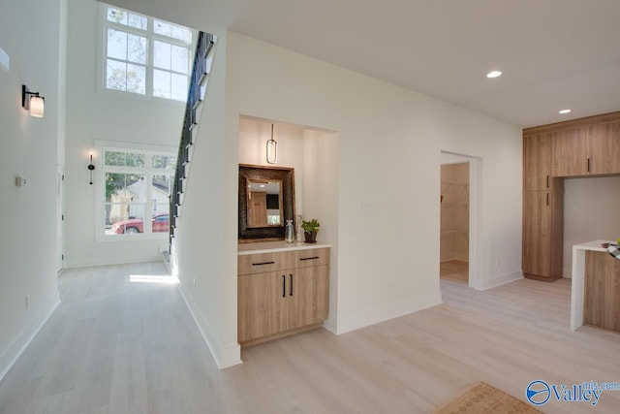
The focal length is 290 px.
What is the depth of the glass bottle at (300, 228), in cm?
337.5
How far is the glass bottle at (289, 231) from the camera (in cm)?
329.1
